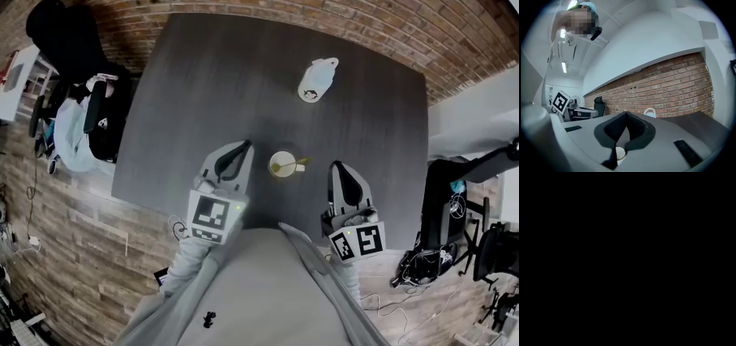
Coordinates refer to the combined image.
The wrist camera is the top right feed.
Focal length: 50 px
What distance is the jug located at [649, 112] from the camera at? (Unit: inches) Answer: approximately 12.1 inches
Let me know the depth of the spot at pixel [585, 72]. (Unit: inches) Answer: approximately 121.0 inches
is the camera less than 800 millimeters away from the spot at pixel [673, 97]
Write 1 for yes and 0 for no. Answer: 1
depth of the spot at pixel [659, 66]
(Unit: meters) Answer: approximately 0.558 meters
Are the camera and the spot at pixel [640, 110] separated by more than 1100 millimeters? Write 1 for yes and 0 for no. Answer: 0
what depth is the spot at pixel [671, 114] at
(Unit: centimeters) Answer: approximately 42.0 centimeters
